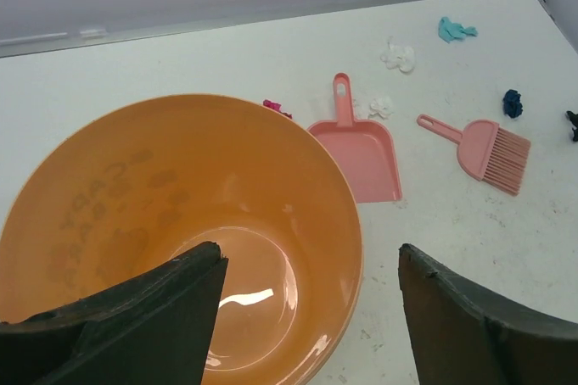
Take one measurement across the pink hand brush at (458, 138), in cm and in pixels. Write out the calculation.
Physical size ~ 19.6 cm
Opposite edges: (416, 120), (524, 168)
Size in the image = sqrt((524 - 416)**2 + (168 - 120)**2) = 118 px
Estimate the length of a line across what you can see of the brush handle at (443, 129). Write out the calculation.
Physical size ~ 8.0 cm
Opposite edges: (418, 117), (461, 138)
Size in the image = sqrt((461 - 418)**2 + (138 - 117)**2) = 48 px
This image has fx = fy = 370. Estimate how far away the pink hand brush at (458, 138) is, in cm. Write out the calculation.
Depth = focal length * physical size / size in the image = 370 * 19.6 / 118 = 61.5 cm
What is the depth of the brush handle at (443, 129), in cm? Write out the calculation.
Depth = focal length * physical size / size in the image = 370 * 8.0 / 48 = 61.7 cm
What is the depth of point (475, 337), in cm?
7.2
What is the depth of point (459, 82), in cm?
66.3
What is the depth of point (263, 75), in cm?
60.9
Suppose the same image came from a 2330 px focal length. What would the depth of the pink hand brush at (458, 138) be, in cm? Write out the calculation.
Depth = focal length * physical size / size in the image = 2330 * 19.6 / 118 = 387.0 cm
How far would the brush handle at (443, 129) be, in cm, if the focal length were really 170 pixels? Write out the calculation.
Depth = focal length * physical size / size in the image = 170 * 8.0 / 48 = 28.3 cm
